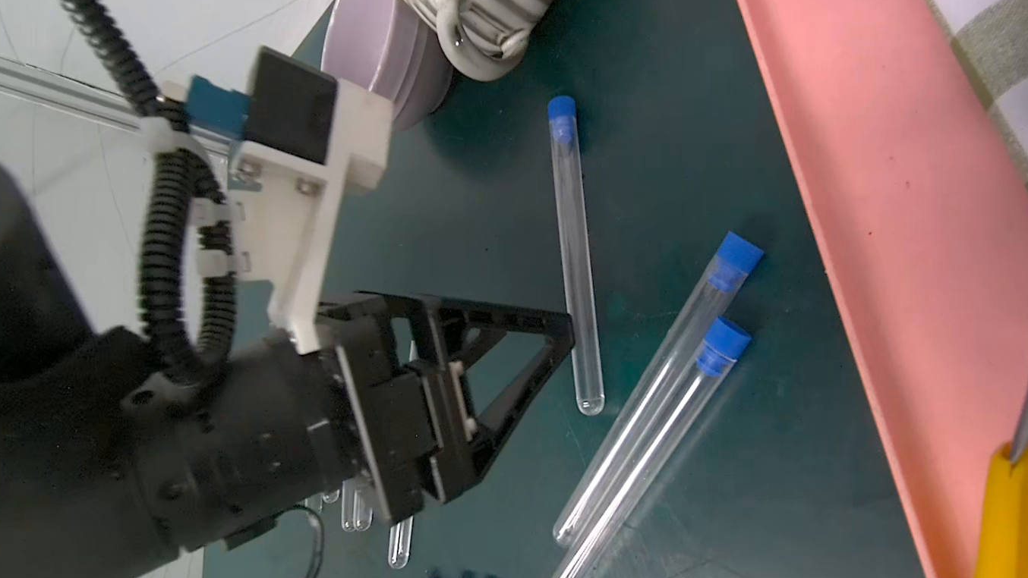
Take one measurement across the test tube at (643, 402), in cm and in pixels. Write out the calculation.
Actual size ≈ 16.3 cm
Opposite edges: (556, 539), (747, 241)
Size in pixels = sqrt((747 - 556)^2 + (539 - 241)^2) = 354 px
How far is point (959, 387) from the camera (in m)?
0.16
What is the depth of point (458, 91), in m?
0.38
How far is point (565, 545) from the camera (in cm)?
26.7
